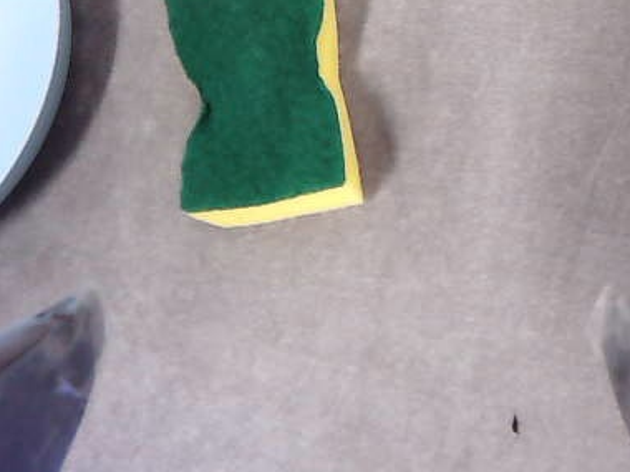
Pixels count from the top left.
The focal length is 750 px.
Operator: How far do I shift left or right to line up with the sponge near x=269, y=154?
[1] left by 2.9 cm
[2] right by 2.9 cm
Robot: [1]
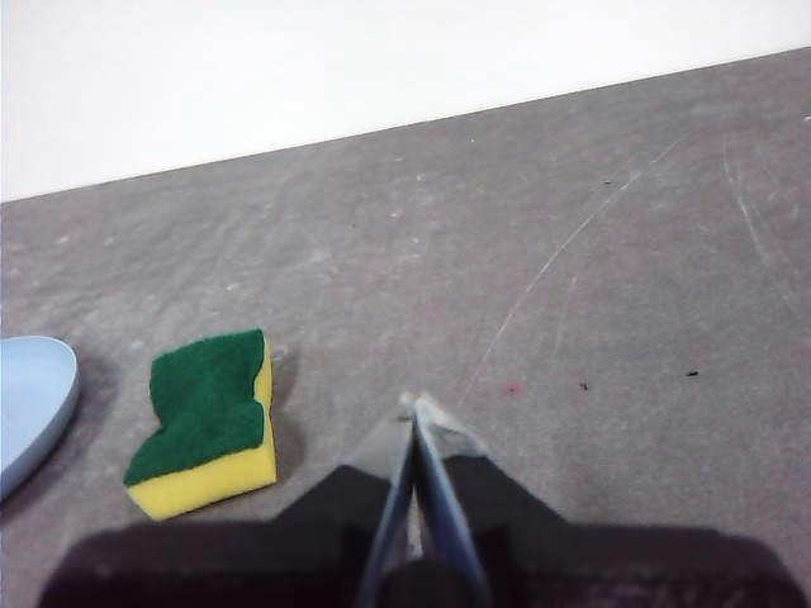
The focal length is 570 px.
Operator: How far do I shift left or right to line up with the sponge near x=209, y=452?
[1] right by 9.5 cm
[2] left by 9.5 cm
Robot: [2]
